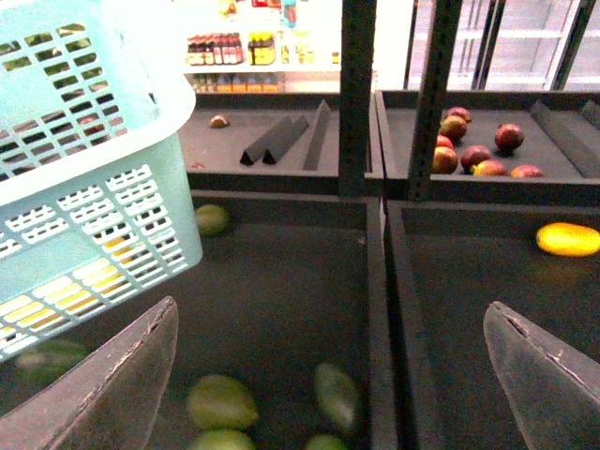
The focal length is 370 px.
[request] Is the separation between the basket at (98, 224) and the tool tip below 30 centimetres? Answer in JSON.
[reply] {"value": true}
